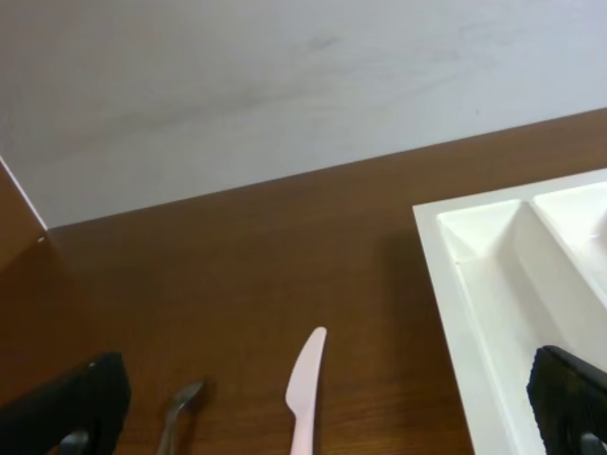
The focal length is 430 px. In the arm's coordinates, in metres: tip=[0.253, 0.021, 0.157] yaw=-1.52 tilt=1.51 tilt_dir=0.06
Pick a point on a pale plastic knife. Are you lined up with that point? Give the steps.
Pale plastic knife: at (300, 396)
Going straight down, the gripper lands: below the picture
Gap right in the picture ≈ -0.062 m
Gap up in the picture ≈ 0.125 m
Picture right, in the arm's axes = (cos(yaw), sin(yaw)) = (cos(-1.52), sin(-1.52)) = (0.051, -0.999)
Picture up, in the arm's axes = (-sin(yaw), cos(yaw)) = (0.999, 0.051)
Move = gap right · picture right + gap up · picture up = -0.062 · (0.051, -0.999) + 0.125 · (0.999, 0.051) = (0.122, 0.068) m
Goal = tip + move = (0.253, 0.021) + (0.122, 0.068) = (0.375, 0.089) m
Length of the move = √(0.122² + 0.068²) = 0.140 m
Lined up (within 0.02 m)? 0.140 ≥ 0.02, so no
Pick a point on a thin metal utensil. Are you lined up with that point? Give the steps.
Thin metal utensil: at (187, 394)
Going straight down, the gripper lands: below the picture
Gap right in the picture ≈ -0.146 m
Gap up in the picture ≈ 0.139 m
Picture right, in the arm's axes = (cos(yaw), sin(yaw)) = (cos(-1.52), sin(-1.52)) = (0.051, -0.999)
Picture up, in the arm's axes = (-sin(yaw), cos(yaw)) = (0.999, 0.051)
Move = gap right · picture right + gap up · picture up = -0.146 · (0.051, -0.999) + 0.139 · (0.999, 0.051) = (0.131, 0.153) m
Goal = tip + move = (0.253, 0.021) + (0.131, 0.153) = (0.384, 0.174) m
Length of the move = √(0.131² + 0.153²) = 0.201 m
Lined up (within 0.02 m)? 0.201 ≥ 0.02, so no
